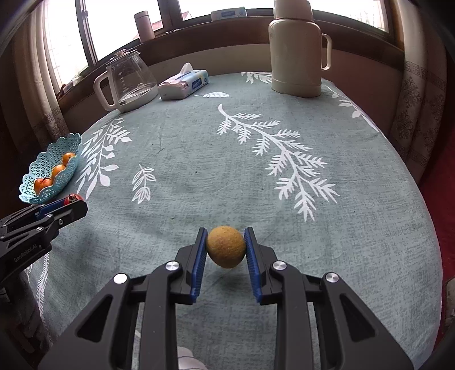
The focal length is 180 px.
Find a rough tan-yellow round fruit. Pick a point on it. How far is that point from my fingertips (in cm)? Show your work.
Where the fingertips would meet: at (227, 236), depth ≈ 12.9 cm
Rough tan-yellow round fruit: at (225, 246), depth ≈ 10.2 cm
Ahead = object depth − fingertip depth = 10.2 − 12.9 = -2.7 cm
Right of the fingertips ≈ -0.1 cm
Down from the fingertips ≈ -0.1 cm
Distance = √(ahead² + right² + down²) = √((-2.7)² + (-0.1)² + (-0.1)²) = 2.7 cm
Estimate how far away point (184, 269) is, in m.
0.077
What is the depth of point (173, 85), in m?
0.376
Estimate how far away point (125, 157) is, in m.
0.260
